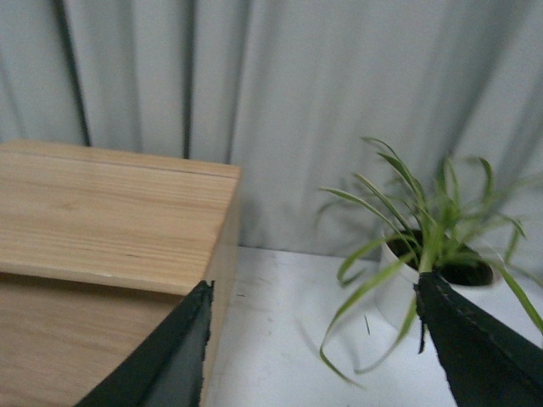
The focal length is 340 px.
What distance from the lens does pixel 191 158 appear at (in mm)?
552

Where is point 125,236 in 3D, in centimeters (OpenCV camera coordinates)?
(-14.4, 2.8, 33.3)

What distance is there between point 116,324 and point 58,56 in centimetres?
38.6

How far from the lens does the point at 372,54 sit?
1.522 ft

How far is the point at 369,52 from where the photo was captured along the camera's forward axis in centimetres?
46.2

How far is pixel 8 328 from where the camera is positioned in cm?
32.1

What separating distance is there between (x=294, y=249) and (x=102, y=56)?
46.1 cm

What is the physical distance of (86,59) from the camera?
461 mm

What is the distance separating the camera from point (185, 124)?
0.518 metres

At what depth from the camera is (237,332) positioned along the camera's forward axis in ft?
1.664

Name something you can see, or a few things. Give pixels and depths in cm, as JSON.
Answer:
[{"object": "white pot", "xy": [396, 292], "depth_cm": 51.8}]

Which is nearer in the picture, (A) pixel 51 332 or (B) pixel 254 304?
(A) pixel 51 332

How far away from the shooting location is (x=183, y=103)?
0.496 metres

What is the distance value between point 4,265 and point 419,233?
1.825 ft

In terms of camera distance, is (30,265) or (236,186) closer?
(30,265)

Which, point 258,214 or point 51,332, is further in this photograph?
point 258,214

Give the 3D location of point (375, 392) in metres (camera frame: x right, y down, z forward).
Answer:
(0.138, 0.247, 0.448)

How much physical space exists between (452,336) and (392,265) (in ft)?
1.329
